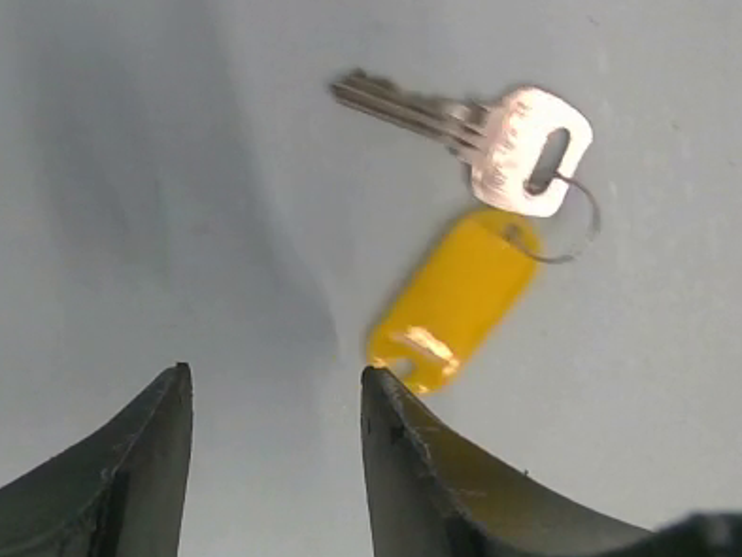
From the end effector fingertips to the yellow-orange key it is 48 mm.
